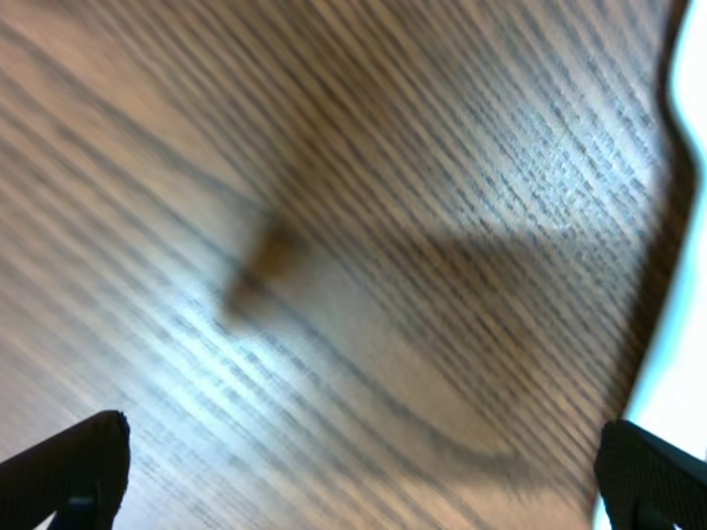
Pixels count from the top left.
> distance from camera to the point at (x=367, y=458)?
About 13.0 cm from the camera.
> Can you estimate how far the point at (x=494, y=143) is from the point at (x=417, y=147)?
Approximately 1.6 cm.
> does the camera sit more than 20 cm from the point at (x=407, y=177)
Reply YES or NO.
NO
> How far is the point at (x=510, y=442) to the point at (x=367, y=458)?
Roughly 3.8 cm in a straight line.
